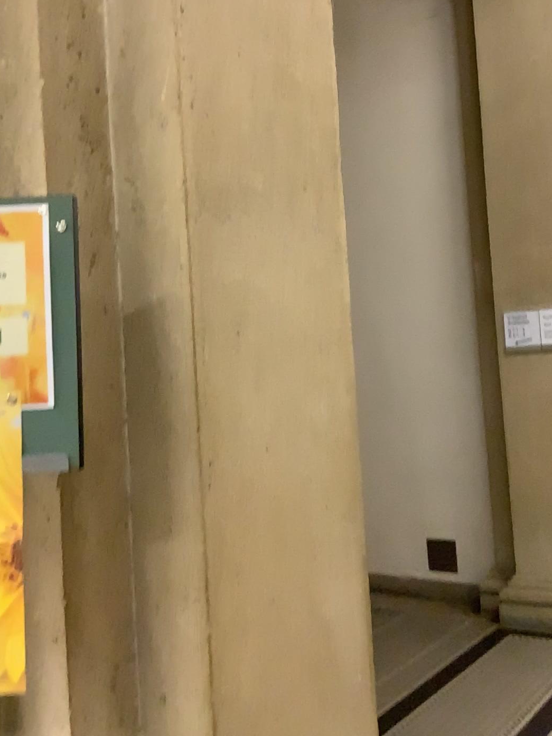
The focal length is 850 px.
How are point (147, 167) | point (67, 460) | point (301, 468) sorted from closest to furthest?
point (67, 460), point (147, 167), point (301, 468)

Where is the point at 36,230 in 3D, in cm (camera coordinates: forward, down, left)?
(124, -20, 35)

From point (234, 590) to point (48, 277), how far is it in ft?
2.20

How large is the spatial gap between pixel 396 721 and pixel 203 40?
3.08 meters

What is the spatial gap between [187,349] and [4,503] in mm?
423

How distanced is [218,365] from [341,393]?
1.37 feet

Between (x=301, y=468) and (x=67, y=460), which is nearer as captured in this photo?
(x=67, y=460)

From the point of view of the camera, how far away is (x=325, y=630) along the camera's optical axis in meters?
1.78

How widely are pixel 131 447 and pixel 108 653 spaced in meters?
0.36

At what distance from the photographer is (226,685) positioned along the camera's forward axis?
1.53 metres

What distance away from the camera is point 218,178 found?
1.59 metres

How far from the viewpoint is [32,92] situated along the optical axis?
4.85 feet

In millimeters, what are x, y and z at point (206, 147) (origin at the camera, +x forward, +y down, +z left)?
(1569, -412, 129)

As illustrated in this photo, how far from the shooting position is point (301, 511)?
1742mm

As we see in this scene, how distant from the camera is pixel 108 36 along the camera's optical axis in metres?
1.59

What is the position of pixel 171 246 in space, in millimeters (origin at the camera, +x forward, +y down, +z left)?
(1510, -217, 187)

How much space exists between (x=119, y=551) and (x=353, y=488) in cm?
56

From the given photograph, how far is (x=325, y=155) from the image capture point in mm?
1891

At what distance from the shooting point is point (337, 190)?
188 cm

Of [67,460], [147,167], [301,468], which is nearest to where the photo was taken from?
[67,460]

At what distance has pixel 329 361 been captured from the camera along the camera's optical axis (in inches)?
72.7
